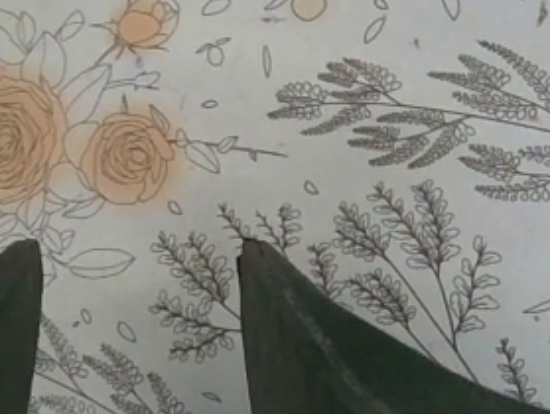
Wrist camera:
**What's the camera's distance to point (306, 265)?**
20.2cm

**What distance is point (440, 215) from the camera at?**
19.5cm

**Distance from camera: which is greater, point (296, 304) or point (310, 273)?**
point (310, 273)

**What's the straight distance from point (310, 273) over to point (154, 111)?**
6.2cm

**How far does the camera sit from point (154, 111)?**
21.4cm

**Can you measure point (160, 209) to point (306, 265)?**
4.3cm

